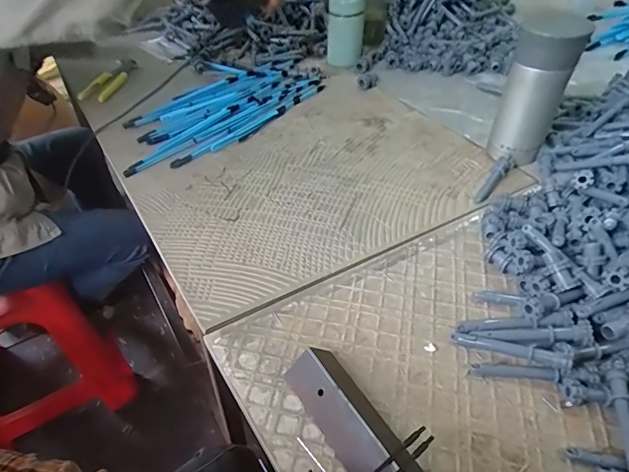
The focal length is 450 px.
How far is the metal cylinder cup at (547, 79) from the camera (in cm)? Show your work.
Edges: (563, 11), (497, 160)
Real span across the line of sight ≈ 20.0 cm
Span in pixels = √((563 − 497)² + (160 − 11)²) = 163 px
Depth = focal length × real span / span in pixels = 450 × 20.0 / 163 = 55.2 cm
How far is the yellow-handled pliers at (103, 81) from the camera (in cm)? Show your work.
Edges: (85, 100), (129, 58)
Real span across the line of sight ≈ 11.6 cm
Span in pixels = √((129 − 85)² + (100 − 58)²) = 61 px
Depth = focal length × real span / span in pixels = 450 × 11.6 / 61 = 85.6 cm
